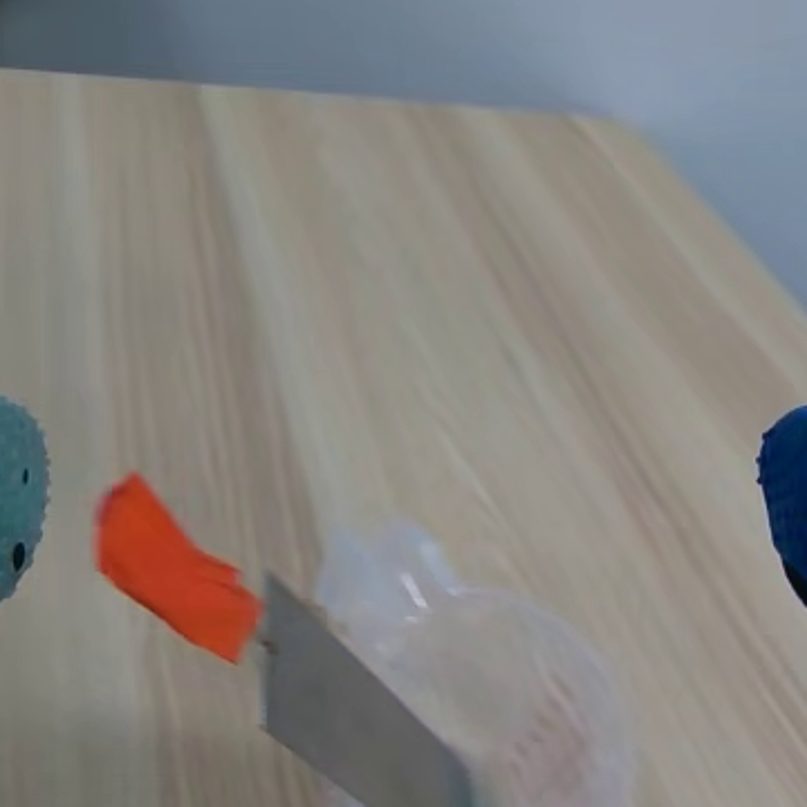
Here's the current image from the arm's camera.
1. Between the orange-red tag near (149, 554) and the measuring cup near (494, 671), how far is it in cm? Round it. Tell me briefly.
15 cm or so.
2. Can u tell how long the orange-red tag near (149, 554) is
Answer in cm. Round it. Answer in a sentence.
It's 4 cm long.
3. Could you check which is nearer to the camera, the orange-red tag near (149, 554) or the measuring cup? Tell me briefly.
Should be the orange-red tag.
